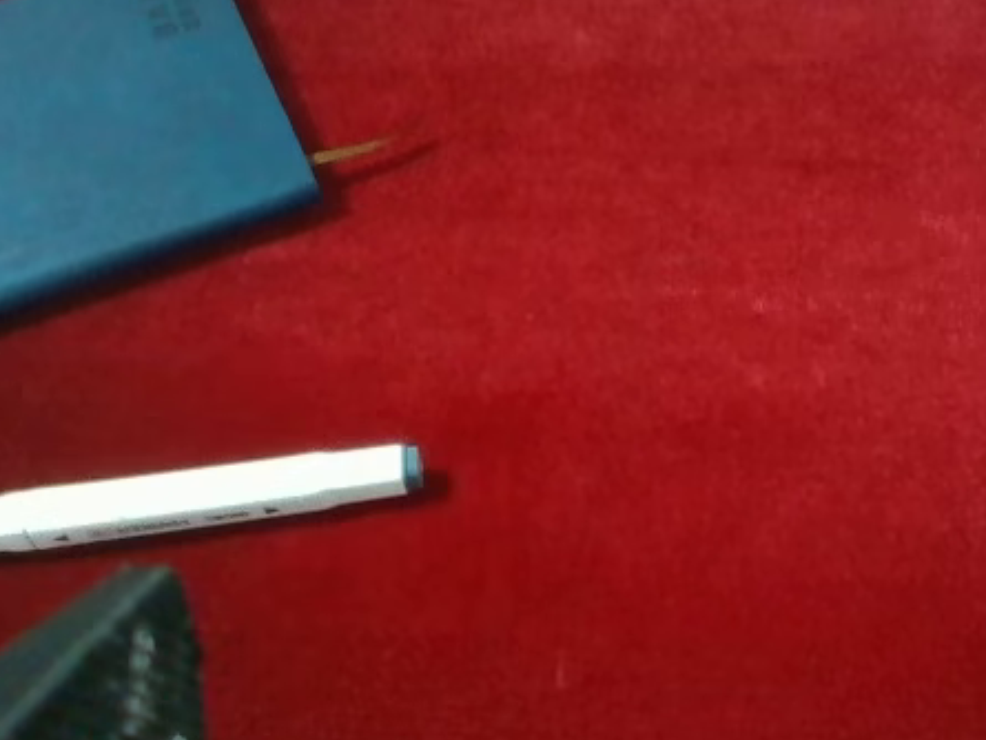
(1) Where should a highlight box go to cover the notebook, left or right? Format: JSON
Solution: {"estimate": "left"}
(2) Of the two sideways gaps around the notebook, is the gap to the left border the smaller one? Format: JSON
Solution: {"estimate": "yes"}
